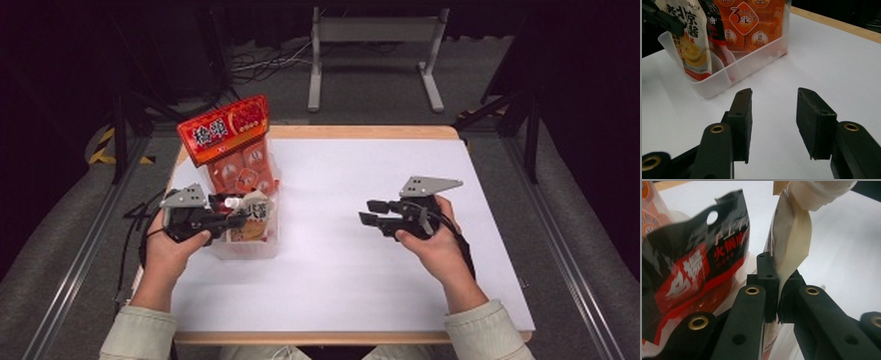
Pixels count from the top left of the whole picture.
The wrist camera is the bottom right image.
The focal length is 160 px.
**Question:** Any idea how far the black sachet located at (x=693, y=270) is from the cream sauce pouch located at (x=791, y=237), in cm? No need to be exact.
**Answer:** Somewhere around 6 centimeters.

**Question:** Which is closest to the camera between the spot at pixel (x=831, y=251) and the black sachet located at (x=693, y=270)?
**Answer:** That's the black sachet located at (x=693, y=270).

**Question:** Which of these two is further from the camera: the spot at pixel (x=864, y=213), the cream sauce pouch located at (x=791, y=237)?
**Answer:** The spot at pixel (x=864, y=213) is further.

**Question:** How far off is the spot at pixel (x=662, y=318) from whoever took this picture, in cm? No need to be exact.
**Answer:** I'd estimate 9 centimeters.

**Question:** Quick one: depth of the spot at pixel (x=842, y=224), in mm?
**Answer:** I'd say 379 millimeters.

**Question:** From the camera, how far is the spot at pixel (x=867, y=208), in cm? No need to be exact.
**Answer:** 45 centimeters or so.

